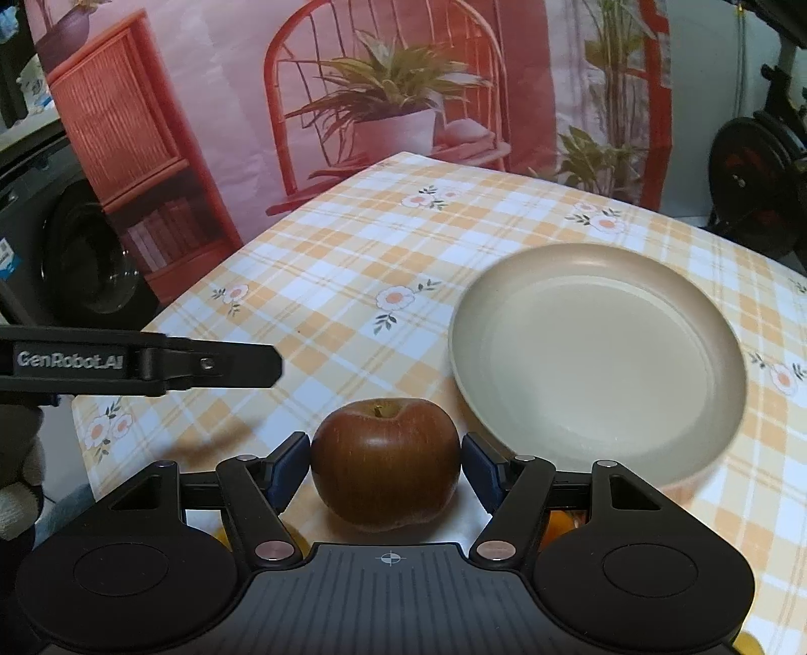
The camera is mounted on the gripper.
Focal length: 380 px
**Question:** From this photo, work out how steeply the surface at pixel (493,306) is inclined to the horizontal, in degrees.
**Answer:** Around 36 degrees

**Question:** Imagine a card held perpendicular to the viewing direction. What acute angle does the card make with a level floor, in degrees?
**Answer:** Around 47 degrees

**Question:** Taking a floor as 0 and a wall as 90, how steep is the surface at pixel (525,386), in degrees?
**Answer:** Around 1 degree

